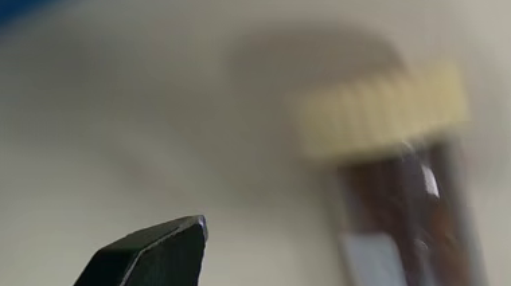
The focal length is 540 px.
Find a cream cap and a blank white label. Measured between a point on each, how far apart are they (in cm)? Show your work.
Cream cap: at (371, 117), depth ~ 10.5 cm
Blank white label: at (371, 253), depth ~ 11.3 cm
Difference across the image ~ 2.8 cm
Depth difference = 11.3 - 10.5 = 0.8 cm
Straight-line distance = sqrt(difference across the image**2 + depth difference**2) = sqrt(2.8**2 + 0.8**2) = 2.9 cm
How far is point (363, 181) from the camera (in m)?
0.110
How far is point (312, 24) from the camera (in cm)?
11.4
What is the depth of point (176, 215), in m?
0.119
